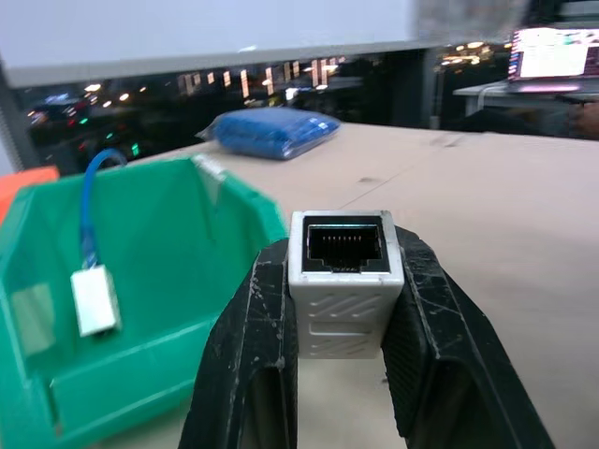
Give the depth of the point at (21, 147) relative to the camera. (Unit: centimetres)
60.0
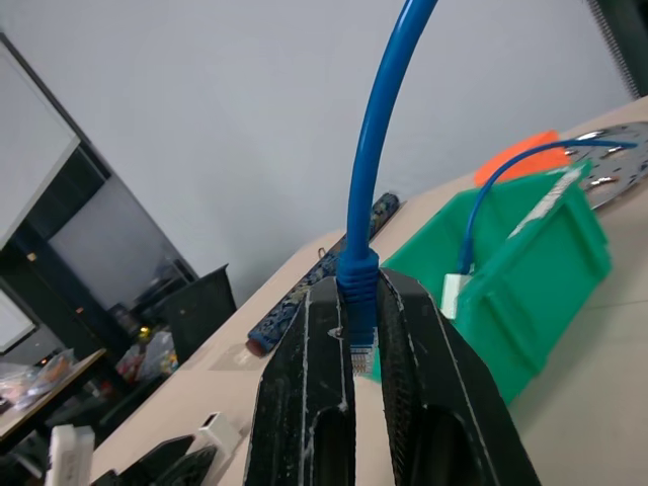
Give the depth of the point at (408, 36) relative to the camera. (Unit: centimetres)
7.1
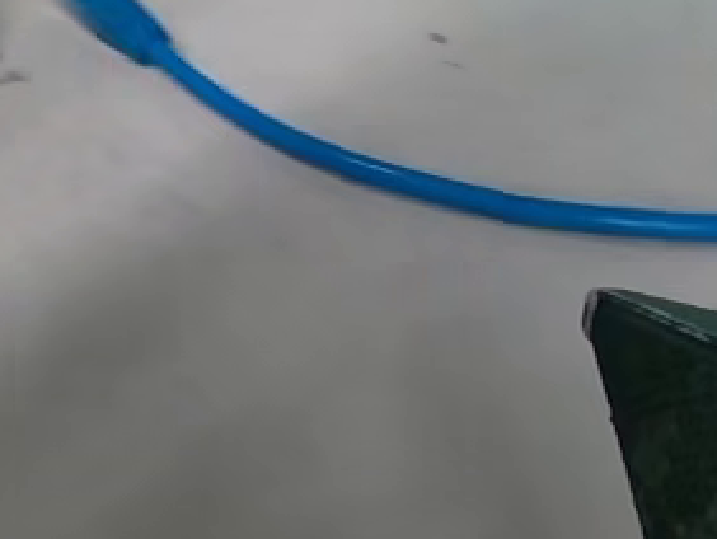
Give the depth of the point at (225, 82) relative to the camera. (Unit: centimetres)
20.5
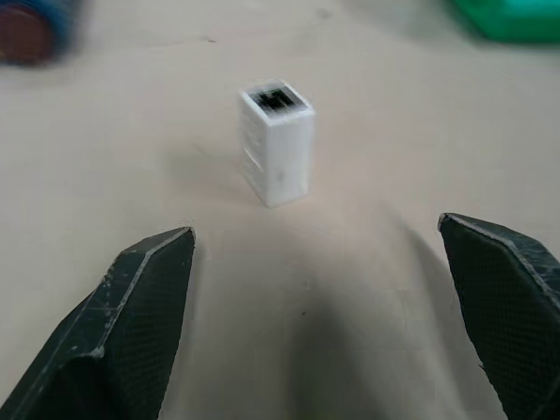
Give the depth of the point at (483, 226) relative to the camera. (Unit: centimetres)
8.5
